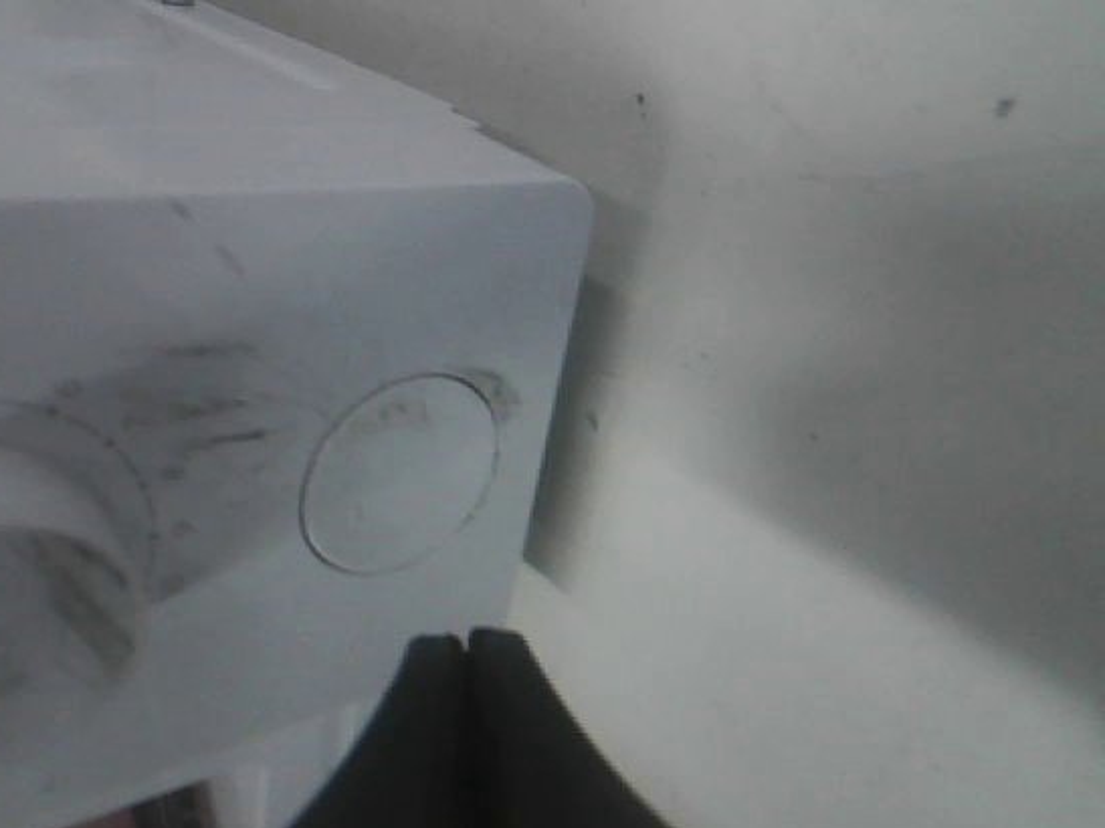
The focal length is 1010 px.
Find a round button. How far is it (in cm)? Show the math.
Position in the image: (403, 473)
Edge pixels: (314, 550), (484, 401)
Size in the image = √((484 − 314)² + (550 − 401)²) = 226 px
True size ≈ 3.5 cm
Depth = focal length × true size ÷ size in the image = 1010 × 3.5 ÷ 226 = 15.6 cm
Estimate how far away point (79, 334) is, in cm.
11.6
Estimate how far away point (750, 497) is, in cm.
15.9
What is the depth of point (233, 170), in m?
0.126
